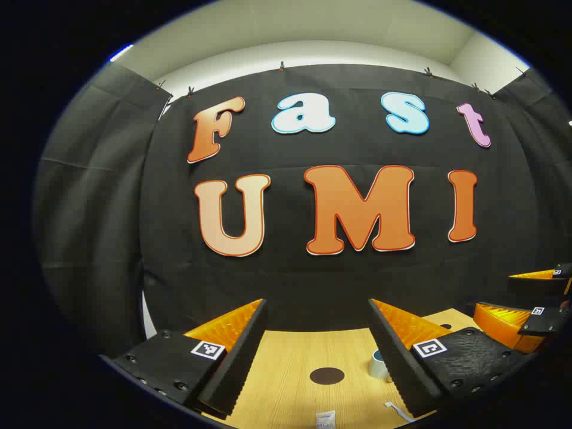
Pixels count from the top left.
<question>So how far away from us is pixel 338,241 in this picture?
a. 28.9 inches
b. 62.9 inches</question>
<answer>a.</answer>
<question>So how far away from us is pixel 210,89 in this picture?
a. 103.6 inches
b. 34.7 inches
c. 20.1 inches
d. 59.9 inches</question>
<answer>b.</answer>
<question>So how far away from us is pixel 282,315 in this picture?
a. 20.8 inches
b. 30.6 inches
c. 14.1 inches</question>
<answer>b.</answer>
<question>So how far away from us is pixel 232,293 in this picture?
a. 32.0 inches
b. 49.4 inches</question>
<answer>a.</answer>
